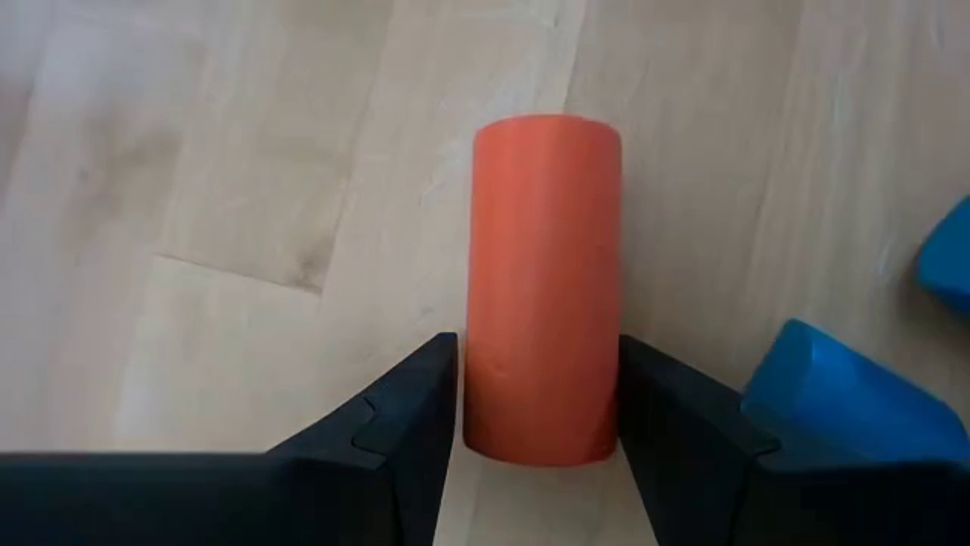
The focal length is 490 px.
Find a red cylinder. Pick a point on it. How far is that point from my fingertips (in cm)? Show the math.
Where the fingertips would meet: pixel (534, 363), depth ≈ 11.0 cm
Red cylinder: pixel (541, 241), depth ≈ 8.1 cm
Forward = object depth - fingertip depth = 8.1 - 11.0 = -2.9 cm
Right of the fingertips ≈ -0.1 cm
Down from the fingertips ≈ -2.5 cm
Distance = sqrt(forward^2 + right^2 + down^2) = sqrt((-2.9)^2 + (-0.1)^2 + (-2.5)^2) = 3.8 cm
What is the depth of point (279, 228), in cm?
11.0
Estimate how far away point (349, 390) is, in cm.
10.7
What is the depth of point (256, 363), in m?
0.110
